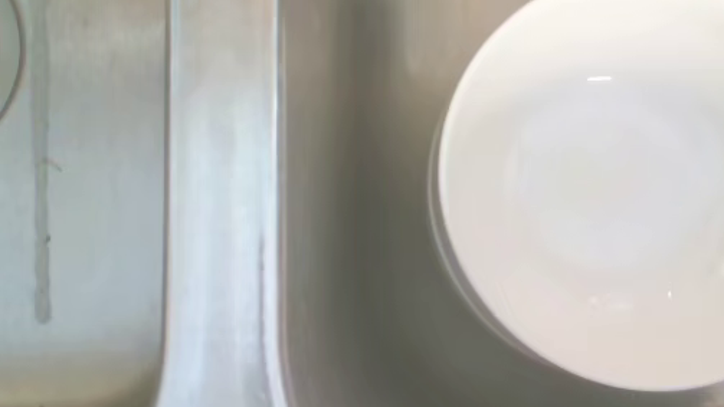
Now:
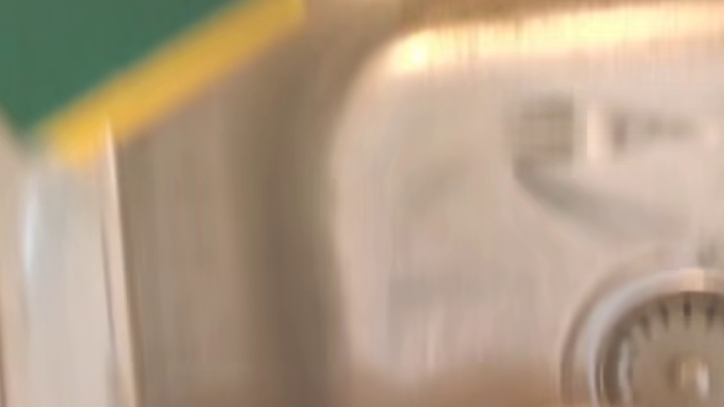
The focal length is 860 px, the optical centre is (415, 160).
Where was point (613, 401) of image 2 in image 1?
hidden
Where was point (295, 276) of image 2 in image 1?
out of view
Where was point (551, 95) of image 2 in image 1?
out of view
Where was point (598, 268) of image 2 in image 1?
out of view
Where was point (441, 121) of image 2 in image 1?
out of view
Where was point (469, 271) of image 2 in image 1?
out of view
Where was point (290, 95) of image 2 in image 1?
out of view
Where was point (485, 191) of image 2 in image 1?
out of view
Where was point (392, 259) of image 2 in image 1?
out of view
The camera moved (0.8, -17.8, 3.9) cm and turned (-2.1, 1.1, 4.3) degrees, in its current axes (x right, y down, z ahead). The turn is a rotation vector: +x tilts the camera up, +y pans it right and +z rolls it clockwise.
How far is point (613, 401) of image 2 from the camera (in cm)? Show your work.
Same point in image 1: hidden, so can't triangulate
Estimated depth ≈ 36.7 cm
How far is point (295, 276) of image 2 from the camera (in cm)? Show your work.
Same point in image 1: out of view, so can't triangulate
Estimated depth ≈ 36.2 cm
